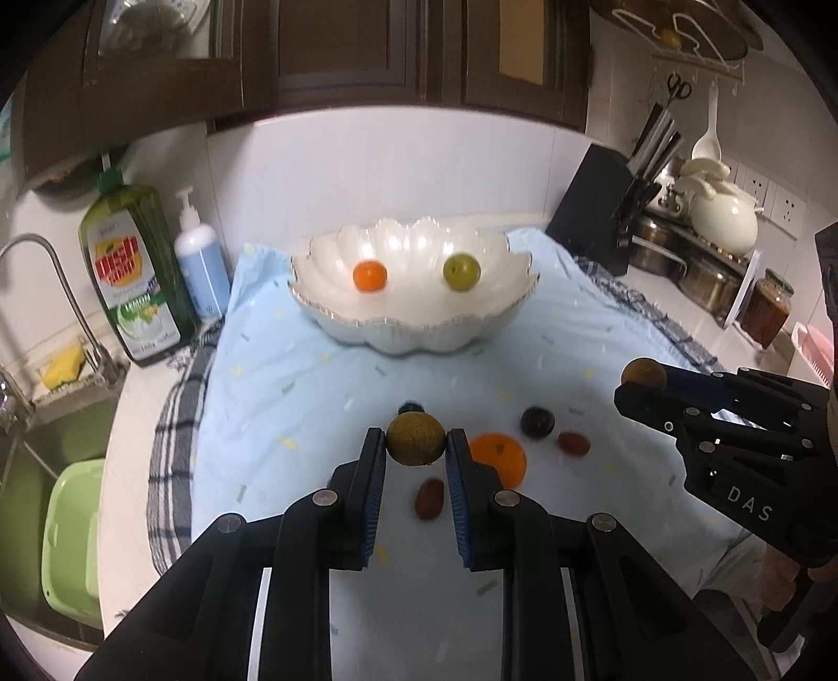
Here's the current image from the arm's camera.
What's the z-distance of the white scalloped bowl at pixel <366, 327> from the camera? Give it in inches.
Its depth is about 10.2 in.
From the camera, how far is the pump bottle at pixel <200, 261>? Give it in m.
Roughly 0.312 m.
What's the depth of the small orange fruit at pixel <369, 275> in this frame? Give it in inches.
It's about 15.5 in away.
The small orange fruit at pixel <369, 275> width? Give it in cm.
4.4 cm
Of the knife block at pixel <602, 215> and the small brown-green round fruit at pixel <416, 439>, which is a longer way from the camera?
It would be the knife block.
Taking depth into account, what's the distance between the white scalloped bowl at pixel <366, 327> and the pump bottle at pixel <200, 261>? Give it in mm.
It comes to 241 mm.
